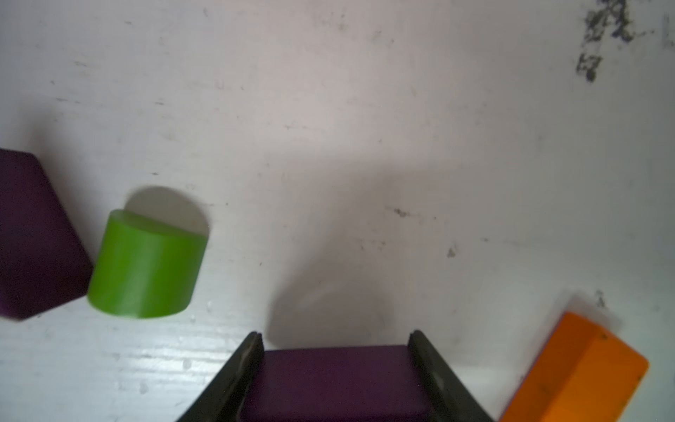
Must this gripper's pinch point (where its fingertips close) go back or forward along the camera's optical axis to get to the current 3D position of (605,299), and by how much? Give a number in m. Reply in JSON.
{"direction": "forward", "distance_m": 0.019}

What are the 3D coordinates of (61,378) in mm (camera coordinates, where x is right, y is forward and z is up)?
(-112, 96, -64)

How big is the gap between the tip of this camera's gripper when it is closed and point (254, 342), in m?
0.032

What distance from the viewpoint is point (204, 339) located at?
10.1 centimetres

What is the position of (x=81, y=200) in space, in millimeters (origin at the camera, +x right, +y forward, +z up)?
(-102, 95, 3)

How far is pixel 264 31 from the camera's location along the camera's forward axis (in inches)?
3.88

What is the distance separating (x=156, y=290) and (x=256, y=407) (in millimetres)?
53

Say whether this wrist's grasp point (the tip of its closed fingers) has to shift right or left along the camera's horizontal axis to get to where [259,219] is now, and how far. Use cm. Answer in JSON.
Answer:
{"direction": "left", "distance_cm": 3.3}

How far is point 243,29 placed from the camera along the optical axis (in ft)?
0.321

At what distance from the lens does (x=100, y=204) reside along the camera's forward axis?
95 mm

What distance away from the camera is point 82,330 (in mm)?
97

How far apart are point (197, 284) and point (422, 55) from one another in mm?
135

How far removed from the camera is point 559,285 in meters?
0.112

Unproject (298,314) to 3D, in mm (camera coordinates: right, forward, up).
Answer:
(-16, 104, -43)

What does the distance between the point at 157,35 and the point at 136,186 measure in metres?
0.058

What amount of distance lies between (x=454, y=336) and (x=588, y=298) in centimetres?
6.9

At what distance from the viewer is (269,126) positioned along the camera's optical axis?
0.100 m

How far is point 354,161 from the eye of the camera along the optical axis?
10.3 centimetres

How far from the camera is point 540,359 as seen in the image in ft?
0.365

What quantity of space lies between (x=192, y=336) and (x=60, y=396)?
0.183 ft

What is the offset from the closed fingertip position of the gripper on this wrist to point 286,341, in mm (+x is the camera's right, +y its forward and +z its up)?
(-22, 9, -3)

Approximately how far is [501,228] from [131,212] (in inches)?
6.28
